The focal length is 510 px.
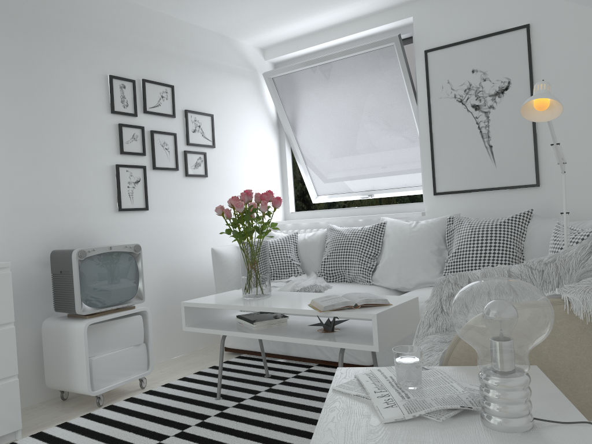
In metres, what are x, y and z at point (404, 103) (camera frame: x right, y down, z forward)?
(0.86, -0.94, 4.06)

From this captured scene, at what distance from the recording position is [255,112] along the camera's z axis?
452 centimetres

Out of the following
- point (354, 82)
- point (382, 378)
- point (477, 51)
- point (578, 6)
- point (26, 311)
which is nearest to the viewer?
point (382, 378)

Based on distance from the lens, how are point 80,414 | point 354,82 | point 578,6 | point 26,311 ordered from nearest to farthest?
point 80,414 → point 26,311 → point 578,6 → point 354,82

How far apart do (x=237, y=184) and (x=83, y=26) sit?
1.64 meters

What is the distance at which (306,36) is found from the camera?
439cm

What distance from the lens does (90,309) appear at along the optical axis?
273 cm

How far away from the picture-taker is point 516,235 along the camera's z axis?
119 inches

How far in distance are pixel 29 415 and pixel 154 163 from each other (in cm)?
173

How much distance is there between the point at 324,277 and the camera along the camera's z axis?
371 centimetres

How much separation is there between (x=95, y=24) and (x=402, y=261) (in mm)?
2487

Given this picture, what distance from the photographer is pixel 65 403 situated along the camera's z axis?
2832mm

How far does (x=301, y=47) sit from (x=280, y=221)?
1.54m

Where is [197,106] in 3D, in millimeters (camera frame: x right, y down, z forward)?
(-760, -890, 3955)

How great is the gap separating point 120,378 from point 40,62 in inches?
73.4

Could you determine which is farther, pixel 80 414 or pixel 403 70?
pixel 403 70

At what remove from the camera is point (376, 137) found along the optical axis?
4354mm

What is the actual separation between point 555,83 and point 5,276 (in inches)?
132

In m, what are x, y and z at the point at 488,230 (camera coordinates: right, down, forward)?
(1.16, 0.05, 3.08)

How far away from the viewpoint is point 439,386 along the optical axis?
3.77 ft

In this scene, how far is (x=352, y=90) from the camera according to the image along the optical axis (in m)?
4.22

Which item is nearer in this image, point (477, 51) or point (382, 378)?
point (382, 378)

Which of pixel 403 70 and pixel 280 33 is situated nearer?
pixel 403 70
